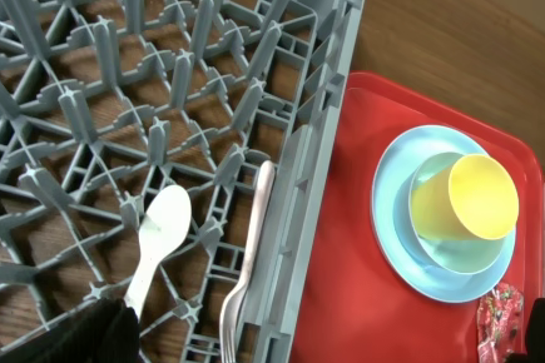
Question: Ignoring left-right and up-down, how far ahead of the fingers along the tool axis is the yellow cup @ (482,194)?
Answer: around 24 centimetres

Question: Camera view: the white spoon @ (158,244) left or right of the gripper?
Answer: left

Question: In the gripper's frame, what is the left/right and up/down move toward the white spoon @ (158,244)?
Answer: left by 12 centimetres / down by 10 centimetres

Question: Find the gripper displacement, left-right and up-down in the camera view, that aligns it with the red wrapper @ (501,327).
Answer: right by 18 centimetres / down by 26 centimetres

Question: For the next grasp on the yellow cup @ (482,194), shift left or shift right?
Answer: right

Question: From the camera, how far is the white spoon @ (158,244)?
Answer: around 28 centimetres

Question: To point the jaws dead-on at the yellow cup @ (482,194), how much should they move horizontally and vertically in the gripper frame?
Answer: right by 13 centimetres / down by 10 centimetres

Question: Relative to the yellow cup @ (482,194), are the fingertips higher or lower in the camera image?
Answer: lower

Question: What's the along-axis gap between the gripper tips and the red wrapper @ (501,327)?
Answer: around 25 centimetres

